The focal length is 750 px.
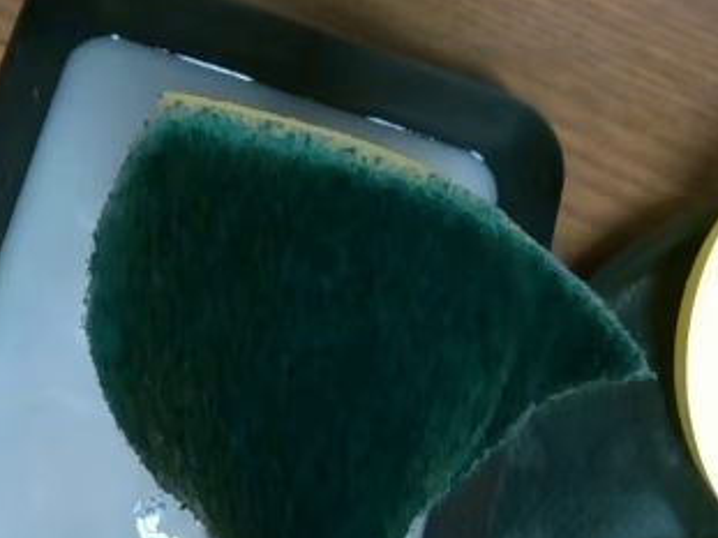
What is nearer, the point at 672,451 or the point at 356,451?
the point at 356,451

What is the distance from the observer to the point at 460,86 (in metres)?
0.262

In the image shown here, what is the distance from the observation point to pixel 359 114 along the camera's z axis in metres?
0.290

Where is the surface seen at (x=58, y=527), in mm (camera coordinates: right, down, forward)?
(-101, 87, 240)

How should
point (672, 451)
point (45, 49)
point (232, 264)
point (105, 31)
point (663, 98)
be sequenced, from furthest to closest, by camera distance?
point (663, 98) → point (672, 451) → point (105, 31) → point (45, 49) → point (232, 264)

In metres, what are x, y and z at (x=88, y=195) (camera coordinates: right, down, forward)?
(-0.096, -0.026, 0.262)

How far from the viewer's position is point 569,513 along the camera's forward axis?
286 millimetres

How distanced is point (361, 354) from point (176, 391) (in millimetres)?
18

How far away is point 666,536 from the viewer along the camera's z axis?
295 mm

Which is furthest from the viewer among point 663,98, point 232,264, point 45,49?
point 663,98

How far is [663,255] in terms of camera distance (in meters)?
0.302

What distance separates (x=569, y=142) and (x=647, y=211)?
4.4cm

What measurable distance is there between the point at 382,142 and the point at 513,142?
0.160ft

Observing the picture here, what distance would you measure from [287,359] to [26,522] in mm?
213

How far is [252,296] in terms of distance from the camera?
0.225 feet

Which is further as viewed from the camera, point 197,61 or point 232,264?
point 197,61

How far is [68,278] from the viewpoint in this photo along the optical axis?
10.05 inches

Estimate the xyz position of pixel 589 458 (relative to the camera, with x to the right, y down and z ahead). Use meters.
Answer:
(0.088, 0.073, 0.292)

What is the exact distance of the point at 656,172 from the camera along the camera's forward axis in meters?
0.328

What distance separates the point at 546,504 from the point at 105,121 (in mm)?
216

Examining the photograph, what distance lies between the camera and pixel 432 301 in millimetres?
72

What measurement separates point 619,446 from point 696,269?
0.073m

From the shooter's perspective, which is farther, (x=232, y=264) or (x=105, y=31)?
(x=105, y=31)
